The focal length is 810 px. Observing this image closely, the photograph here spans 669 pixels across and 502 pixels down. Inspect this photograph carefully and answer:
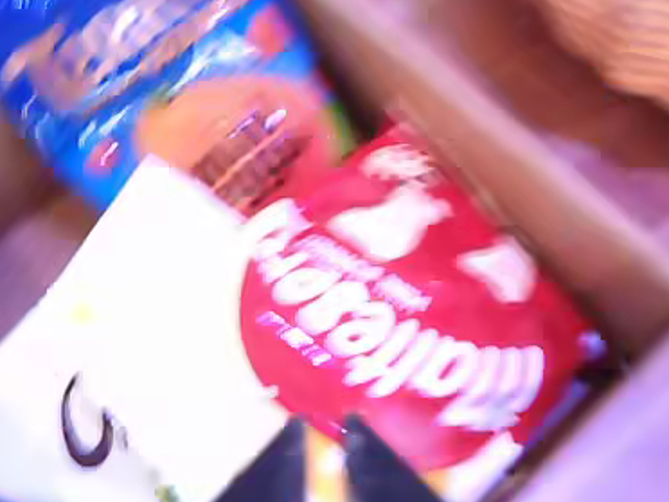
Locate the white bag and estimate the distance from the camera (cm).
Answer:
[150,364], 23.7 cm

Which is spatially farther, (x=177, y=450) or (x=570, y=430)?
(x=570, y=430)

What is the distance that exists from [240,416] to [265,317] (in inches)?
1.18

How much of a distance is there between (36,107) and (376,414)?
14.7 cm

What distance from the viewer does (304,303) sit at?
0.797ft

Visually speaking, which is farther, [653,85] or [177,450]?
[653,85]

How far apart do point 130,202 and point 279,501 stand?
191 mm

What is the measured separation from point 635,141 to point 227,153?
172mm

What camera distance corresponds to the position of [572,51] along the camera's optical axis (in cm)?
33.2

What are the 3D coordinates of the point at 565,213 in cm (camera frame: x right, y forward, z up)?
(7.3, 26.1, 1.2)

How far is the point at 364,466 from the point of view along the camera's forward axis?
110mm

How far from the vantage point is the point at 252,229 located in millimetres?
264

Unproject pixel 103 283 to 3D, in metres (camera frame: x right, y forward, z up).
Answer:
(-0.074, 0.257, -0.010)

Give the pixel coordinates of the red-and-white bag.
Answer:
[410,317]

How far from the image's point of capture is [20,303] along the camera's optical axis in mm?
297

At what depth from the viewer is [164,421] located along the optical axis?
0.233 m

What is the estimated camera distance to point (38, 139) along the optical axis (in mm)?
267

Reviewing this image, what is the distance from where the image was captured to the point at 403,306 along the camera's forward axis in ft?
0.806
